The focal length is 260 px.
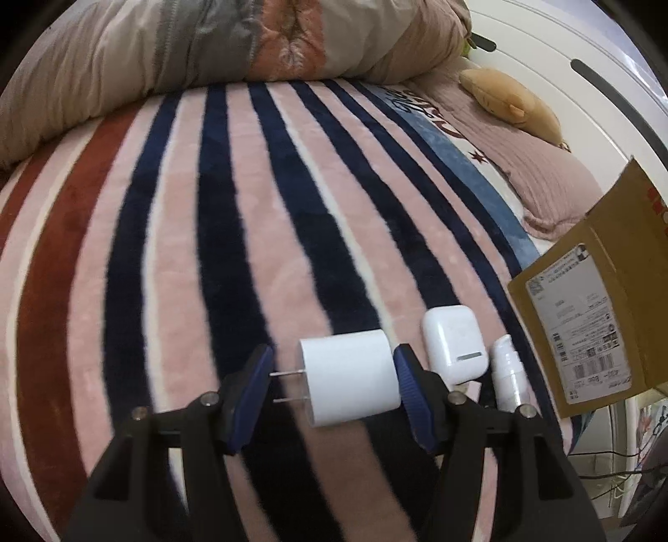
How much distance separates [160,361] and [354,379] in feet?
0.339

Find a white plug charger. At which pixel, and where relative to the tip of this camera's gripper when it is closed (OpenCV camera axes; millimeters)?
(351, 384), offset (8, 10, -24)

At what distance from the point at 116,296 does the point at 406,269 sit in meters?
0.203

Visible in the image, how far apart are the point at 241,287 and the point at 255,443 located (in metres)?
0.089

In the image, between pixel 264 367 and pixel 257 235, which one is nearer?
pixel 264 367

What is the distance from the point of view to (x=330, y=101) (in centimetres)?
32.7

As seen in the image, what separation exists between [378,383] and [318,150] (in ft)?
0.748

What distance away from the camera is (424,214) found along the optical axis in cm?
22.5

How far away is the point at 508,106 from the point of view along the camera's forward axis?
0.290 m

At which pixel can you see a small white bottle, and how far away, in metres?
[507,371], 0.139 metres

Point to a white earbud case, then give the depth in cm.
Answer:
(455, 342), 14.5 cm

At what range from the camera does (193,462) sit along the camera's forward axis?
0.150 ft

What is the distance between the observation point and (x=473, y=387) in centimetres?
13.2

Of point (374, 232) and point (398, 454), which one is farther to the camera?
point (374, 232)

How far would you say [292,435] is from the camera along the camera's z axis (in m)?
0.113

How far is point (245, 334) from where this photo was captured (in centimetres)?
13.3

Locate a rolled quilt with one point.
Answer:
(209,54)

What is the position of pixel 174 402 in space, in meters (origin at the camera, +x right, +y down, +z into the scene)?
(-0.083, 0.063, 0.104)

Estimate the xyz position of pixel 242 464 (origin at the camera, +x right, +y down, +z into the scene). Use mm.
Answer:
(-45, 91, 99)

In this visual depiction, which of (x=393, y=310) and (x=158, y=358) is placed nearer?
(x=158, y=358)

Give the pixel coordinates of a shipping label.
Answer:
(585, 317)

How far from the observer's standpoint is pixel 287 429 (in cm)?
11.5
